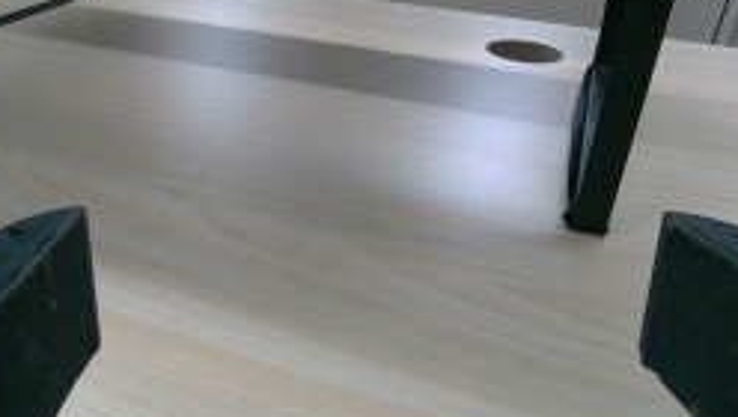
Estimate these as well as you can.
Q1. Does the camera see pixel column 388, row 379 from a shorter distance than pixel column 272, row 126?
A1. Yes.

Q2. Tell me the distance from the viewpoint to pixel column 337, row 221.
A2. It's roughly 10.8 inches from the lens.

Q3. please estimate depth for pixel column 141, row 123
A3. 13.4 inches or so.

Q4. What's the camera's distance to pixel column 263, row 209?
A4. Roughly 10.9 inches from the viewpoint.

